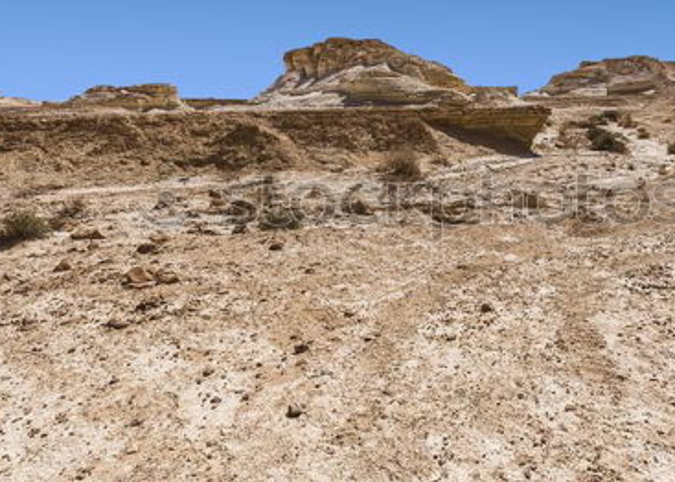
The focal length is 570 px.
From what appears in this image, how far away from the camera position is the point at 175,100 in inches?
1471

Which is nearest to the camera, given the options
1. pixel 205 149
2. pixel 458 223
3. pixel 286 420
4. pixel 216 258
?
pixel 286 420

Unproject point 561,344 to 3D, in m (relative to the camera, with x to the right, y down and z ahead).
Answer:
(2.58, 1.19, 6.28)

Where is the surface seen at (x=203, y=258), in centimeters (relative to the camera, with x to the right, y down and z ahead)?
(-234, 28, 1066)

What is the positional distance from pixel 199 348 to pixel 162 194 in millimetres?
10978

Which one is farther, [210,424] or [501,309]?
[501,309]

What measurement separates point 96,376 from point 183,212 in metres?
8.76

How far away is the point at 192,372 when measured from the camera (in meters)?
6.40

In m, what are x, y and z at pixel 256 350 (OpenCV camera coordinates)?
(-0.89, 1.24, 6.82)

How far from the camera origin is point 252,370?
6344 millimetres

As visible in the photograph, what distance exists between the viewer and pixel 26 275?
10.1m

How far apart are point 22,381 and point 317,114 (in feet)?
55.2

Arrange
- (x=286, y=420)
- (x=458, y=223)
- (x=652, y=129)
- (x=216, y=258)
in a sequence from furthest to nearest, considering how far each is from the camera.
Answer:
(x=652, y=129), (x=458, y=223), (x=216, y=258), (x=286, y=420)

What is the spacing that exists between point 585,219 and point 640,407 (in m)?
8.27

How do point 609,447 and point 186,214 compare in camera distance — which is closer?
point 609,447

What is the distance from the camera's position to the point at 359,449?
475cm

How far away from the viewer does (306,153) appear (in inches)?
807

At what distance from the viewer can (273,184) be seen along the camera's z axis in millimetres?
17161

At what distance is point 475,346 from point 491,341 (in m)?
0.25

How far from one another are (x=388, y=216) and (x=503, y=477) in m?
9.58

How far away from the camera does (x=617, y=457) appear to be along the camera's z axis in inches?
168

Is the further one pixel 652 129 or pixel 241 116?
pixel 652 129

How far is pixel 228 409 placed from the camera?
221 inches
